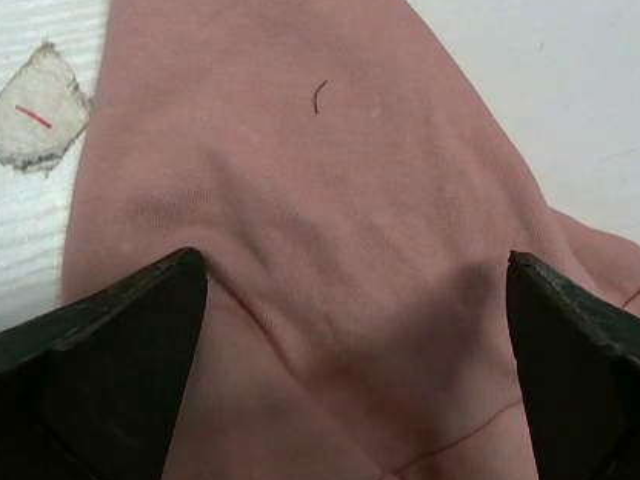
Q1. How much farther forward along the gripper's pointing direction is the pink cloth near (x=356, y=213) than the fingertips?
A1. around 16 millimetres

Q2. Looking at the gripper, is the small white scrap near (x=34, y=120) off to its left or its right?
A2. left

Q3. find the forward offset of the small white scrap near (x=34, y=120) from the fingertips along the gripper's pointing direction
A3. around 24 millimetres

